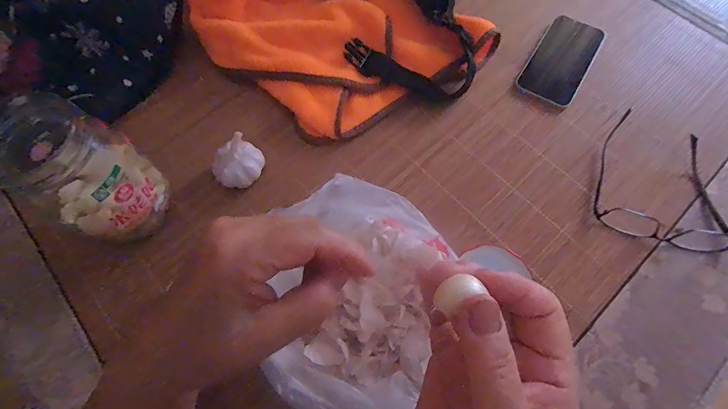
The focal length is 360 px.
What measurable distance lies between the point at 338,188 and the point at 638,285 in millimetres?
324

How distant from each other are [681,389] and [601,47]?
0.413m

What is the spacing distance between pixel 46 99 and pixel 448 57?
0.518 m

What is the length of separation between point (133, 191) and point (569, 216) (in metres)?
0.444

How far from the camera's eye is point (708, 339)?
35.5cm

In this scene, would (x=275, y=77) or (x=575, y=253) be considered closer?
(x=575, y=253)

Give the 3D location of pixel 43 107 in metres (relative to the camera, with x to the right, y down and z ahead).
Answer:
(-0.409, -0.124, 0.466)

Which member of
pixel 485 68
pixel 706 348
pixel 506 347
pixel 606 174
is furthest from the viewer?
pixel 485 68

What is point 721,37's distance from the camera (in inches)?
19.79

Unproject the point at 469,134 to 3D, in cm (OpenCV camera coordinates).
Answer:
(13.1, -8.7, 45.0)

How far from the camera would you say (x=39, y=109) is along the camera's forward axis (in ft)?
1.504

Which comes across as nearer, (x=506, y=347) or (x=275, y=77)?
(x=506, y=347)

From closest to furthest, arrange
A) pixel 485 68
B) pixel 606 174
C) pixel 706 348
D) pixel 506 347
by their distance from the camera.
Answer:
1. pixel 506 347
2. pixel 706 348
3. pixel 606 174
4. pixel 485 68

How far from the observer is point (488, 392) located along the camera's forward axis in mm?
151

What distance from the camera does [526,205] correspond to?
0.412 meters

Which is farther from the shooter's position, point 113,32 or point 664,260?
point 113,32

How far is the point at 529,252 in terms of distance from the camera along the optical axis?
391 millimetres

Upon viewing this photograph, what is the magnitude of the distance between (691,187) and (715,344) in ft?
0.559

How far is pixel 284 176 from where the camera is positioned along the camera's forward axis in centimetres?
43.6

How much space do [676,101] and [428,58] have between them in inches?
12.56

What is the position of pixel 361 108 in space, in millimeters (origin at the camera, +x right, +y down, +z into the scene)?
(-4, -118, 449)

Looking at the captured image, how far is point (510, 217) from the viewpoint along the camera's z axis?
0.407 meters

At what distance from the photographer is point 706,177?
1.379ft
